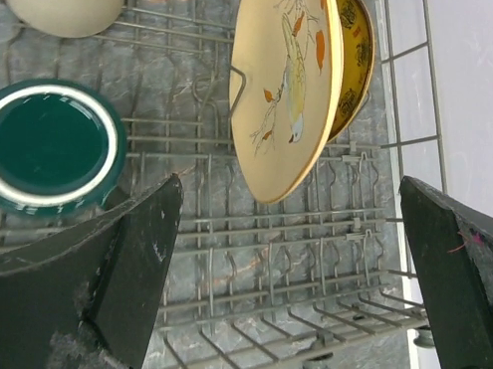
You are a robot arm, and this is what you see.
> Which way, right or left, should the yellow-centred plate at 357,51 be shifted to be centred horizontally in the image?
Left.
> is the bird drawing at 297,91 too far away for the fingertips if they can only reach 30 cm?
No.
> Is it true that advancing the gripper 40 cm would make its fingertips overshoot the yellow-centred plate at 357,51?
Yes.
